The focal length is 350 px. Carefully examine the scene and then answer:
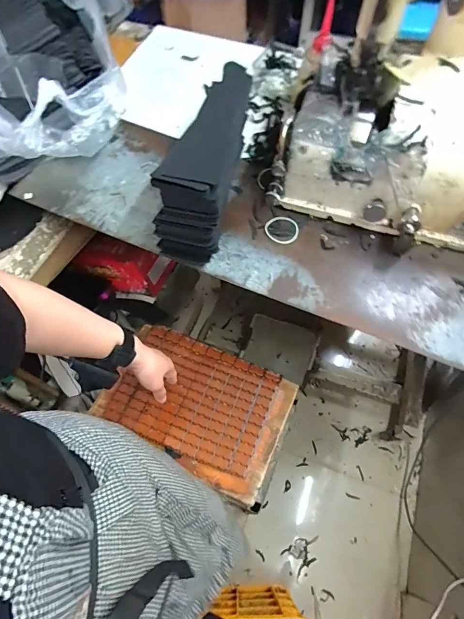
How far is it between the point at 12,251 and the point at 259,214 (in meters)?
0.452

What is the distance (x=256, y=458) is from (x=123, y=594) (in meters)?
0.322

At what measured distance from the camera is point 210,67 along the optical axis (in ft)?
2.901

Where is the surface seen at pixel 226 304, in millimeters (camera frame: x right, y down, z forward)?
(-22, -14, 1476)

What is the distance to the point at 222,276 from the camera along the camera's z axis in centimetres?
56.7

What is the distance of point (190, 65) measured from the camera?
876 mm

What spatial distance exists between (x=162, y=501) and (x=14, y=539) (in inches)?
11.24

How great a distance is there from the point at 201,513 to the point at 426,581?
33.27 inches

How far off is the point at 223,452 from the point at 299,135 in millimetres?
522

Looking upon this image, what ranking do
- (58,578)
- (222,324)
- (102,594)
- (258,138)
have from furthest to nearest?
(222,324), (258,138), (102,594), (58,578)

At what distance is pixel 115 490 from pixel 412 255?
547mm

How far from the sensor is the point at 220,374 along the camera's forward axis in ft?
2.215

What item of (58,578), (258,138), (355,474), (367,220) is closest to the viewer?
(58,578)

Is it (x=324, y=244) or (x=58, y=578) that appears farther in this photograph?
(x=324, y=244)

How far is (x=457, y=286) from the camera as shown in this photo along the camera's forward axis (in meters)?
0.553

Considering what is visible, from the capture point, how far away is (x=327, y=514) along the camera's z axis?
40.38 inches

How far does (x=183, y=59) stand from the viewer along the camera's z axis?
0.872 meters

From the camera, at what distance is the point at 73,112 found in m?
0.629

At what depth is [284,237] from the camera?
60.6 cm

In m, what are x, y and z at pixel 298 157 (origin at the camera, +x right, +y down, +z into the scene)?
(0.102, -0.226, 0.559)

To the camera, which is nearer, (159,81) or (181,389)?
(181,389)

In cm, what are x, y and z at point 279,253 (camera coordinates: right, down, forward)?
(7.9, -8.8, 59.0)

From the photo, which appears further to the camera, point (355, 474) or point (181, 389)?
point (355, 474)
